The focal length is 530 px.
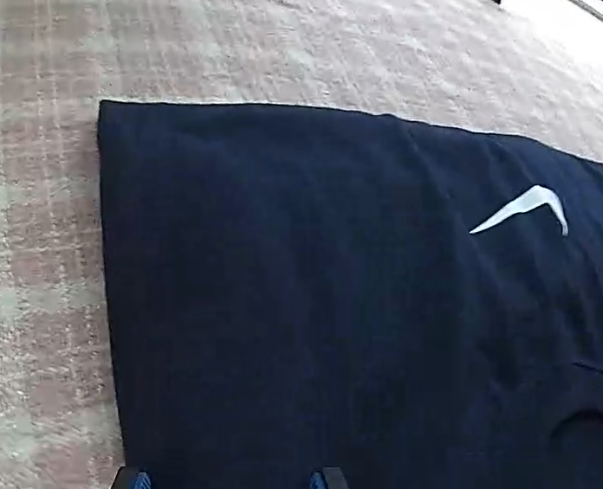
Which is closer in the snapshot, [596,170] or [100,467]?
[100,467]

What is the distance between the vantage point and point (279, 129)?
186mm

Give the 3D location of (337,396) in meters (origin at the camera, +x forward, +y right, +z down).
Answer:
(0.140, 0.010, 0.041)

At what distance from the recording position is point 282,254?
0.508 ft

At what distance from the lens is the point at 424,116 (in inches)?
10.14

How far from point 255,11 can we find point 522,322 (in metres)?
0.189

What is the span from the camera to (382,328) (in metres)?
0.158

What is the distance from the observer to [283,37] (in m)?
0.246

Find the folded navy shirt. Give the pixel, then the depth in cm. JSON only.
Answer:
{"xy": [326, 309], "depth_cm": 15.3}

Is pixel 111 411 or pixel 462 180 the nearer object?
pixel 111 411

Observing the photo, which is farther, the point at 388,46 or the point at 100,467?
the point at 388,46

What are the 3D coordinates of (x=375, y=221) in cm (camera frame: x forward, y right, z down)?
(17.9, 2.5, -0.8)

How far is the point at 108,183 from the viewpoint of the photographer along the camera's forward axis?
151 millimetres

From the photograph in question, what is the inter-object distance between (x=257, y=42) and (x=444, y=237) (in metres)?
0.124

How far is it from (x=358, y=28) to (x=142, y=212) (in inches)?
7.61

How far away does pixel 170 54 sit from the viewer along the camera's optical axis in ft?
0.678

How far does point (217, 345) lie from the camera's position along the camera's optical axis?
13.4cm

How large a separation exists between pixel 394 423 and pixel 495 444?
41mm
